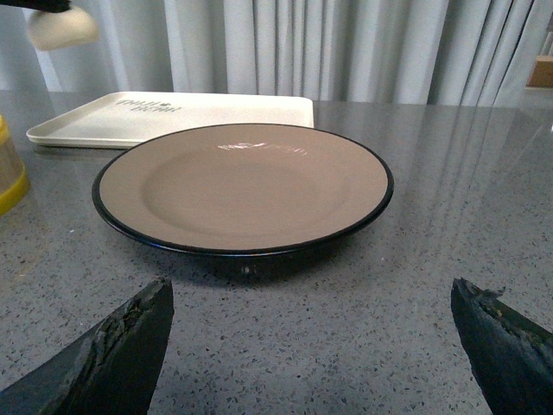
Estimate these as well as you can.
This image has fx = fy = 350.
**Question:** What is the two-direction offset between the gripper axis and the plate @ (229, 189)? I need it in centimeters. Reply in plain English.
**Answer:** Aligning the claw with the plate @ (229, 189) in the gripper frame takes 5.1 centimeters left and 6.7 centimeters down.

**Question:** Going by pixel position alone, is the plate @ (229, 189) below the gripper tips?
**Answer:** No.

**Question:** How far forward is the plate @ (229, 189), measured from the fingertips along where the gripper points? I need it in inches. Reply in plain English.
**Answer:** The approach-axis offset between the TCP and the plate @ (229, 189) is 7.9 inches.

